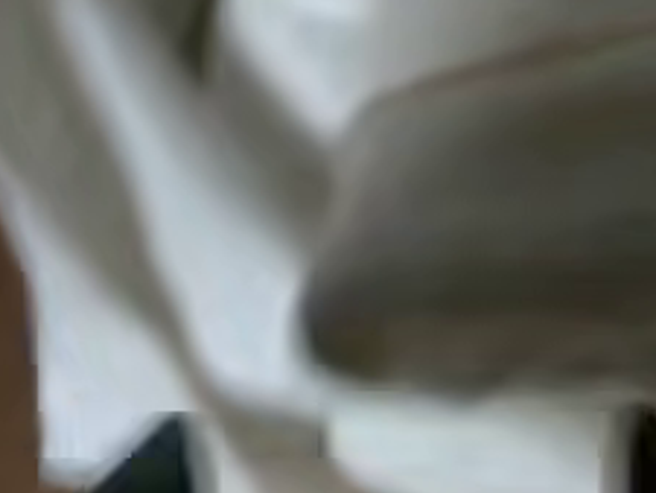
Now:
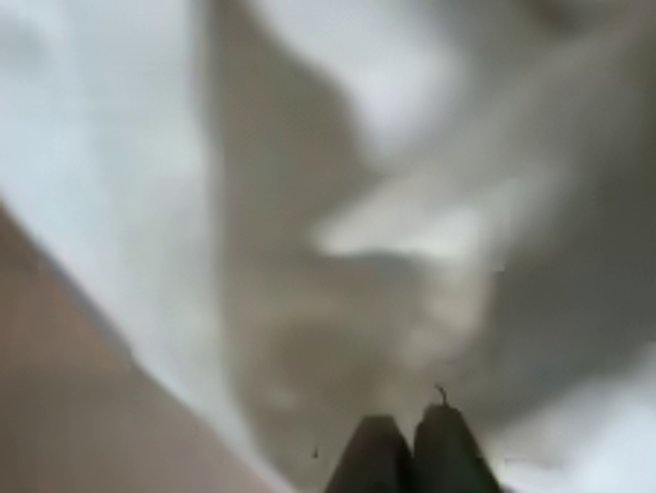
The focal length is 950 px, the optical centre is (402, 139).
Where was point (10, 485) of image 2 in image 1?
out of view
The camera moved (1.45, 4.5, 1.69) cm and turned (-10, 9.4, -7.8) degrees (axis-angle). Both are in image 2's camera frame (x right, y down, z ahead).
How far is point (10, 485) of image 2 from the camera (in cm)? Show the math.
Same point in image 1: out of view, so can't triangulate
Estimated depth ~ 19.7 cm
